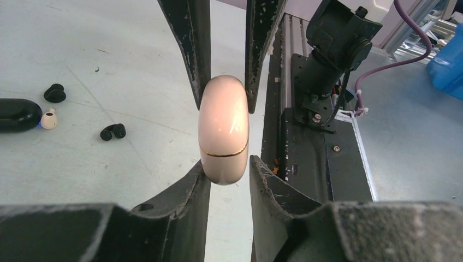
Consider two statements: the small glossy black earbud located at (118, 128) is to the right of the tiny white earbud located at (48, 121), and the small glossy black earbud located at (118, 128) is to the left of the tiny white earbud located at (48, 121). Which statement holds, the first claim or the second claim?
Answer: the first claim
To help a person at the camera spot the tiny white earbud located at (48, 121), should I tell them it's right or left of the small glossy black earbud located at (118, 128)?
Answer: left
